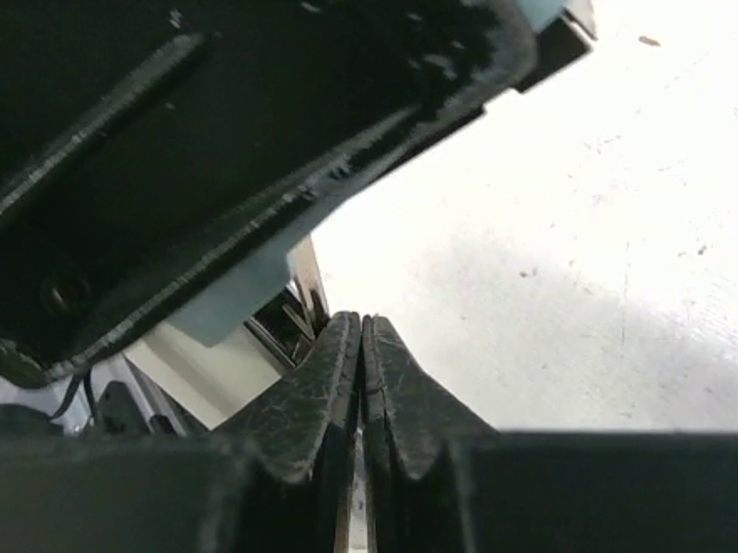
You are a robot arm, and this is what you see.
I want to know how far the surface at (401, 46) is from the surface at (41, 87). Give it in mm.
43mm

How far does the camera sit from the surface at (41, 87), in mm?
76mm

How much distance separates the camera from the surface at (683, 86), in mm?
304mm

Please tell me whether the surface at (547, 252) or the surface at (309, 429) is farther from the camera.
the surface at (547, 252)

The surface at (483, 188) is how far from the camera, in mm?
365mm

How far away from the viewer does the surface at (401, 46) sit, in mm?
68mm

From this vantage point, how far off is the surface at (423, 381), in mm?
102mm

